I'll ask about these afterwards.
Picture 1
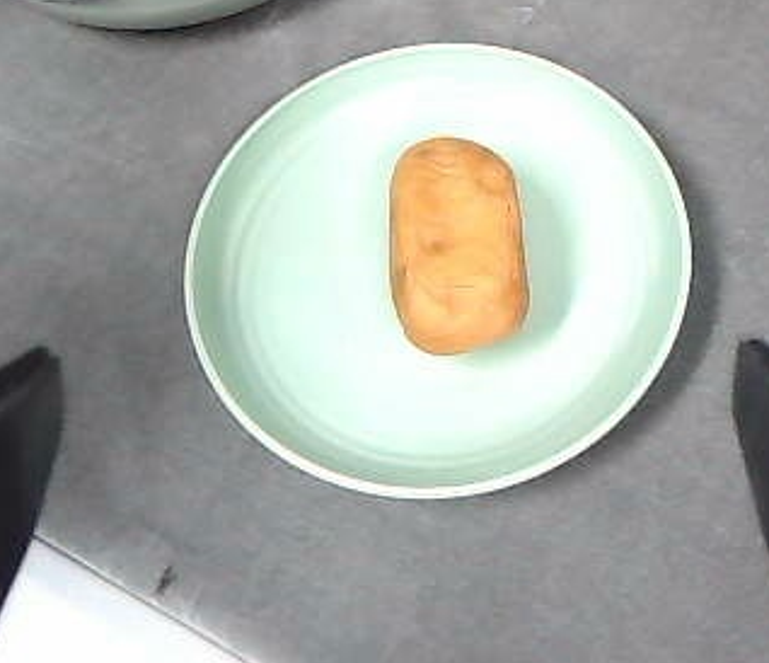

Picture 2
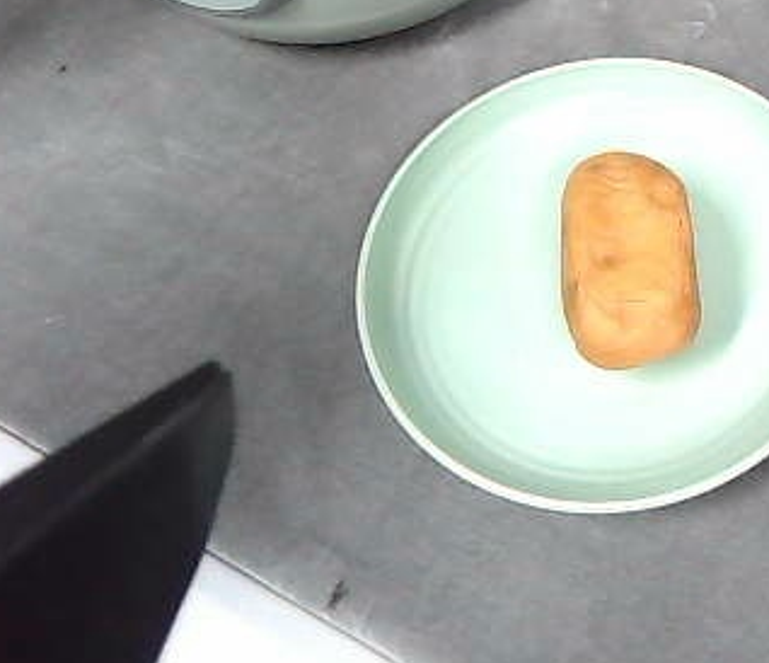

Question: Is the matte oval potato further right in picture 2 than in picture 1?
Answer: Yes.

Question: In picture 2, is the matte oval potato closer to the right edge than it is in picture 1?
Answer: Yes.

